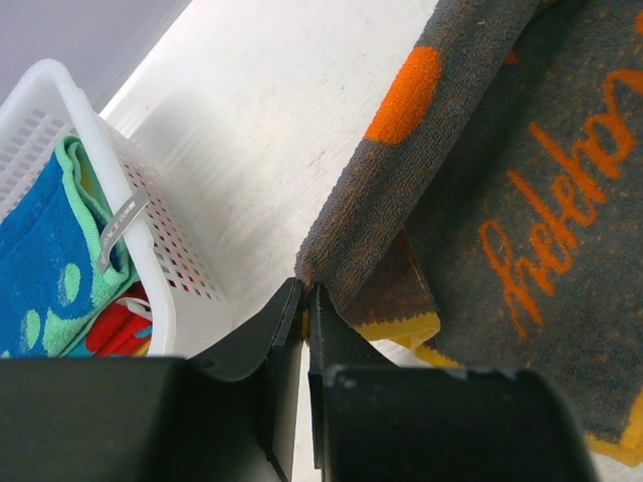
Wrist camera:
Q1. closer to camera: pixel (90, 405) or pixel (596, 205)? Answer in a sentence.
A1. Out of pixel (90, 405) and pixel (596, 205), closest to the camera is pixel (90, 405).

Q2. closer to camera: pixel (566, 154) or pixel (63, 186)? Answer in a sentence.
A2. Out of pixel (566, 154) and pixel (63, 186), closest to the camera is pixel (566, 154).

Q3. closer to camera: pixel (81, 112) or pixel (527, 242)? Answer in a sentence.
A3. Out of pixel (81, 112) and pixel (527, 242), closest to the camera is pixel (527, 242).

